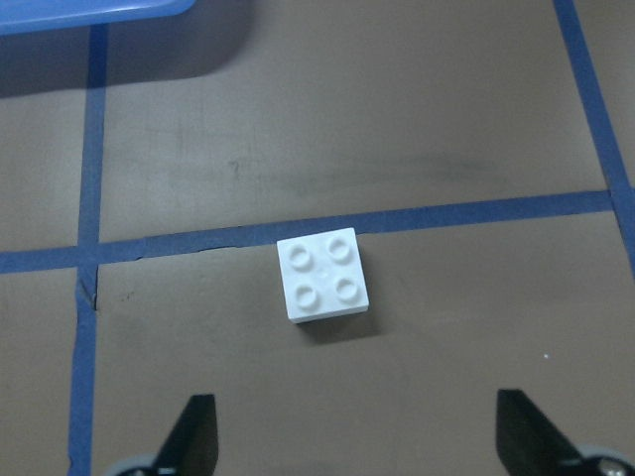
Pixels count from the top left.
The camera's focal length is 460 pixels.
In this picture, how far from the camera is point (x=614, y=207)? Tell me briefly.

It's 20.1 cm away.

What distance is point (x=380, y=140) from the camera at? Tell me briefly.

Roughly 21.7 cm.

Where along the depth axis is point (x=391, y=56), counting from the camera? Tell me briefly.

About 23.0 cm from the camera.

